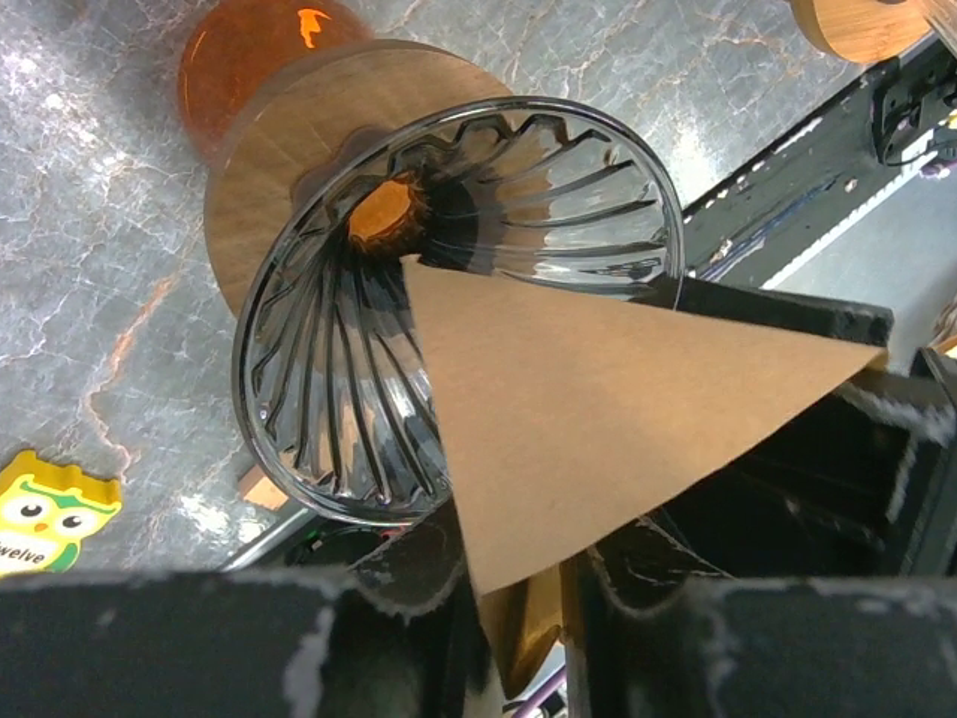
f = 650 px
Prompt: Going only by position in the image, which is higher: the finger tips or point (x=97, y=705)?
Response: the finger tips

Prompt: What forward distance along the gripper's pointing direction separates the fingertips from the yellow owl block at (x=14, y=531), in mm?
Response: 51 mm

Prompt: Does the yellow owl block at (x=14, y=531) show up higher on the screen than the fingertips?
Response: no

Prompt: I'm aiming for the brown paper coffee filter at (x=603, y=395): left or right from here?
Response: right

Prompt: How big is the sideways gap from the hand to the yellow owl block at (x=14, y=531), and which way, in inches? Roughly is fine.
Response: left 10 in

